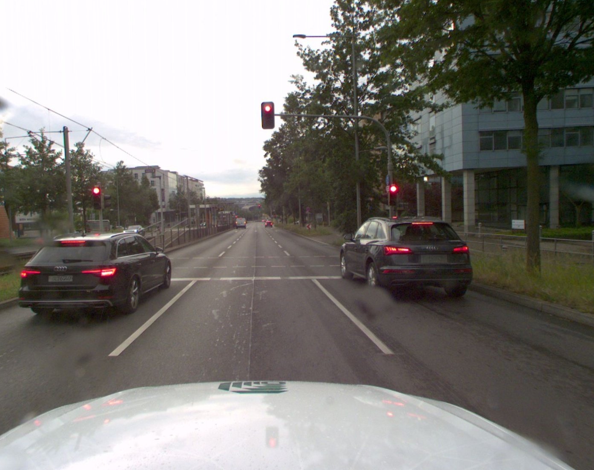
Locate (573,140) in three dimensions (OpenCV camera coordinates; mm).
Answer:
(27128, -9422, 44909)

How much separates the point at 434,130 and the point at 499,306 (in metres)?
42.6

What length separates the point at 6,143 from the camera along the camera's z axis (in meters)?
37.4

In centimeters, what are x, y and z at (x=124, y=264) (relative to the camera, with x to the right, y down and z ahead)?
(-299, 49, 679)

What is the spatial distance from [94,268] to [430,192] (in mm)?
62273

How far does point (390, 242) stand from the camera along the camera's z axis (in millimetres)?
8174

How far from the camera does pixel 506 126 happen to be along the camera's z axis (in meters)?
39.4

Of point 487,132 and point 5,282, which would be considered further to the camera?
point 487,132

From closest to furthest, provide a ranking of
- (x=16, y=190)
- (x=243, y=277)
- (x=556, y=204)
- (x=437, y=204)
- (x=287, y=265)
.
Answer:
(x=243, y=277) < (x=287, y=265) < (x=16, y=190) < (x=556, y=204) < (x=437, y=204)

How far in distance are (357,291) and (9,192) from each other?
38749 mm

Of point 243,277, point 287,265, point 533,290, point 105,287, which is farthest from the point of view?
point 287,265

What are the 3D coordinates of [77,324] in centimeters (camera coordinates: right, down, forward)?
(-342, 137, 604)

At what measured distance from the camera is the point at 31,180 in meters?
44.3

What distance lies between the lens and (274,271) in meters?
13.4

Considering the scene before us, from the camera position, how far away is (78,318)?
244 inches

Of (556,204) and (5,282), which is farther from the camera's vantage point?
(556,204)

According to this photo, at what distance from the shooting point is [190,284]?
1031cm

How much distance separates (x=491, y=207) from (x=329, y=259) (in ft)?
120

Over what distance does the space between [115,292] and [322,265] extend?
9.58 m

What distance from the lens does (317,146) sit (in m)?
22.3

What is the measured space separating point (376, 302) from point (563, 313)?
2862mm

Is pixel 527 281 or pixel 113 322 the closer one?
pixel 113 322

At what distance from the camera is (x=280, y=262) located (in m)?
16.4
